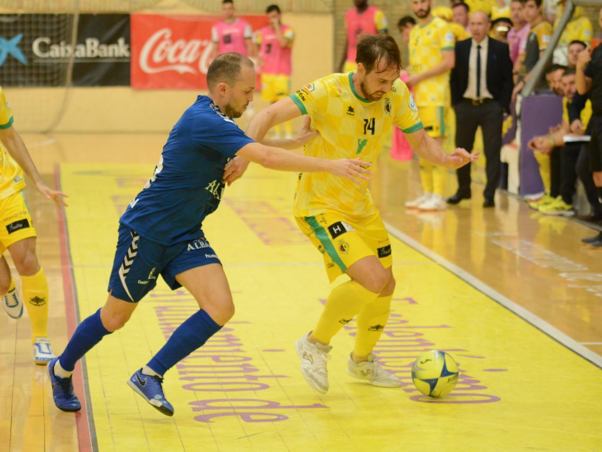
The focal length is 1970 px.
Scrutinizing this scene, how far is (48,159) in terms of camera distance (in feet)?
107

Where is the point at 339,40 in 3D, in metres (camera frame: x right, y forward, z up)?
(0.84, 43.35, 4.08)

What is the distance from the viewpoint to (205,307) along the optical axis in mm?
10154

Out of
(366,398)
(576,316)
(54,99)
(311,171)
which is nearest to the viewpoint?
(311,171)

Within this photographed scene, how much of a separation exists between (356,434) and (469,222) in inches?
507

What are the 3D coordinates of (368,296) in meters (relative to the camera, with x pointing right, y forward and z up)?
(0.38, 11.07, -0.40)

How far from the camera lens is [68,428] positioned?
10401mm

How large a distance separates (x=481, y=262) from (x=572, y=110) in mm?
4326

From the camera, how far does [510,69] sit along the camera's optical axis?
81.8 ft

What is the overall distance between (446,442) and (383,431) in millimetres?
445

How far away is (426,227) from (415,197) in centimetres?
412

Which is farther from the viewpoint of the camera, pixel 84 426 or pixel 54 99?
pixel 54 99

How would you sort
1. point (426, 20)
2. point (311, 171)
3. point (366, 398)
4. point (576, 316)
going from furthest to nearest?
point (426, 20) > point (576, 316) > point (366, 398) > point (311, 171)

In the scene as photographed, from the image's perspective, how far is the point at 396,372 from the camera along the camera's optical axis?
12479 millimetres

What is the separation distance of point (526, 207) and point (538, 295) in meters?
8.59

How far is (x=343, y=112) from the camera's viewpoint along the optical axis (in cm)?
1127

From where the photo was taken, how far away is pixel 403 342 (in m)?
13.8

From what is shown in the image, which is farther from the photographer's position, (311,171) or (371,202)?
(371,202)

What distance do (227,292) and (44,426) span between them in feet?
4.15

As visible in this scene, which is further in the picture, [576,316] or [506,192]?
[506,192]

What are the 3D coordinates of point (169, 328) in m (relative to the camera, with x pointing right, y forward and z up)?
(-0.96, 14.35, -0.75)

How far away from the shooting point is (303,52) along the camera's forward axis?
42719mm

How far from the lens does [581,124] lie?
22.7 m
